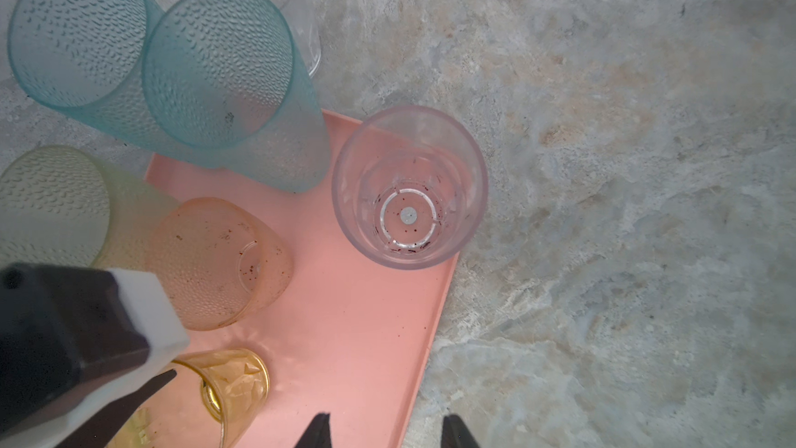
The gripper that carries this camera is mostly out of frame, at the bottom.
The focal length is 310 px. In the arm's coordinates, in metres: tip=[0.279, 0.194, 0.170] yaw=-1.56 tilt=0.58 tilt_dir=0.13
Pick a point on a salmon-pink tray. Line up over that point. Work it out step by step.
Salmon-pink tray: at (341, 339)
Going straight down, the gripper lands at: (398, 345)
Error right in the image ≈ -0.047 m
Error up in the image ≈ 0.005 m
Image right, in the arm's axes = (cos(yaw), sin(yaw)) = (cos(-1.56), sin(-1.56)) = (0.011, -1.000)
Image up, in the arm's axes = (-sin(yaw), cos(yaw)) = (1.000, 0.011)
Move = error right * image right + error up * image up = -0.047 * (0.011, -1.000) + 0.005 * (1.000, 0.011) = (0.004, 0.047) m
Target = tip + move = (0.279, 0.194) + (0.004, 0.047) = (0.283, 0.241) m
Distance to move = sqrt(0.004^2 + 0.047^2) = 0.047 m
Lined up to begin with (within 0.02 m)? 0.047 >= 0.02, so no
